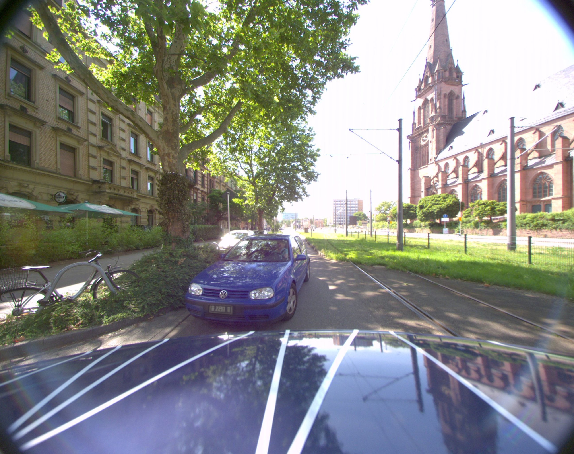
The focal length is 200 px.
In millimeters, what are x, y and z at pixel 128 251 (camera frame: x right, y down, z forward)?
(-9409, 1337, 11876)

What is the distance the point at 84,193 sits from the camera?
49.6 feet

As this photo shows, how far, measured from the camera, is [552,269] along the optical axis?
691 centimetres

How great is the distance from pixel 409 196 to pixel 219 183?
201 ft

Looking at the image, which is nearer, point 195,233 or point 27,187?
point 27,187

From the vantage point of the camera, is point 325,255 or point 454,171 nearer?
point 325,255

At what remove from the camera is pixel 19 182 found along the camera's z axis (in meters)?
11.5

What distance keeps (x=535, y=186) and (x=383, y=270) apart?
165ft

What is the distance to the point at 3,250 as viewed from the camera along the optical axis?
671cm

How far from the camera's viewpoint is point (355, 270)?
773 cm

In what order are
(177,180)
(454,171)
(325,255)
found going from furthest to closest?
(454,171), (325,255), (177,180)

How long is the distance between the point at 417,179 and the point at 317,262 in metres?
73.2

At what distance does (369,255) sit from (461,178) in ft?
173

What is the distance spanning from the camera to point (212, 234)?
24.1m

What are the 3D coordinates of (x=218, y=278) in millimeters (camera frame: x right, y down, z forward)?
(-1219, 857, 3511)

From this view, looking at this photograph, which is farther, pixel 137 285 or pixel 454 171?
pixel 454 171

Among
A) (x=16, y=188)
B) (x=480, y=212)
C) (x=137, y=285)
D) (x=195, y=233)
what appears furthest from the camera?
(x=480, y=212)

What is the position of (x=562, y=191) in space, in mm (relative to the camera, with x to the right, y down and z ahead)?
(43948, -6008, 32252)

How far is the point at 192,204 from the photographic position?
2609 cm

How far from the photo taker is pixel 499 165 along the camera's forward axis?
4358 cm

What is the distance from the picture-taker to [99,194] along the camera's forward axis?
50.3 feet

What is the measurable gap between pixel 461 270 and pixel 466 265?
48.2 inches

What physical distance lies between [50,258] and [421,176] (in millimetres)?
80280
